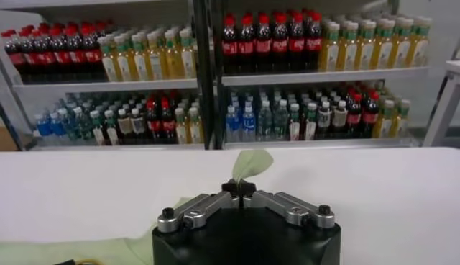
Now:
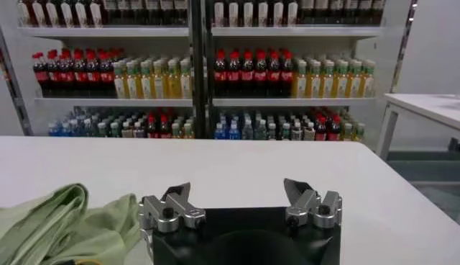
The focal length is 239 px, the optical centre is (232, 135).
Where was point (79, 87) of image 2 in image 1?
[62, 70]
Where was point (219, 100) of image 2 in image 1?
[230, 78]
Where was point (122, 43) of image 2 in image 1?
[110, 13]
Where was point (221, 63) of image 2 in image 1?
[231, 32]
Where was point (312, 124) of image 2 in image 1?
[344, 103]
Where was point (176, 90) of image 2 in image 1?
[177, 68]
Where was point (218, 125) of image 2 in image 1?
[230, 109]
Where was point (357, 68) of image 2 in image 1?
[407, 29]
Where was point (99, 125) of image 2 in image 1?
[92, 114]
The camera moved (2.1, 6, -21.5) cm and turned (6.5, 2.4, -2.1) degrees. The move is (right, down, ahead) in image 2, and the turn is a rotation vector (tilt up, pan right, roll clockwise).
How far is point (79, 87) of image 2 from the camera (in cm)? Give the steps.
Same point in image 1: (62, 70)
Lens distortion: small
With the camera's turn undone = (62, 70) rotated by (-6.5, -2.4, 2.1) degrees = (53, 90)
Disparity in x = 53 − 79 = -26 px
Pixels from centre = 53 − 232 = -179 px
Depth = (focal length × move right − pixels from centre × move ahead) ÷ disparity = (239 × 2.1 − (-179) × (-21.5)) ÷ (-26) = (501.9 − 3848.5) ÷ (-26) = -3346.6 ÷ (-26) = 128.7 cm
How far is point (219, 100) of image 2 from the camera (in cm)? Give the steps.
Same point in image 1: (230, 78)
Lens distortion: small
With the camera's turn undone = (230, 78) rotated by (-6.5, -2.4, 2.1) degrees = (222, 106)
Disparity in y = 106 − 100 = 6 px, too small to triangulate
Estimated depth ≈ 126.9 cm
